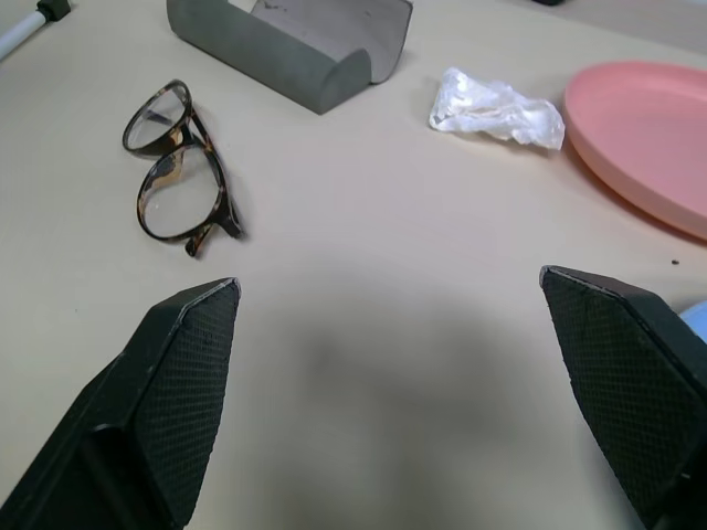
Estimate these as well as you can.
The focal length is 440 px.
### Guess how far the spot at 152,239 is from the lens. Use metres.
0.198 metres from the camera.

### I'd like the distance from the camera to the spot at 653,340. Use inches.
Its depth is about 2.6 inches.

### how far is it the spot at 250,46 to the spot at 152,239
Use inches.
That's roughly 6.5 inches.

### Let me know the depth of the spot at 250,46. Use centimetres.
It's about 29.3 centimetres away.

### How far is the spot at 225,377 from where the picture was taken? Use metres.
0.092 metres from the camera.

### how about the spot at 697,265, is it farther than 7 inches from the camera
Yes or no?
yes

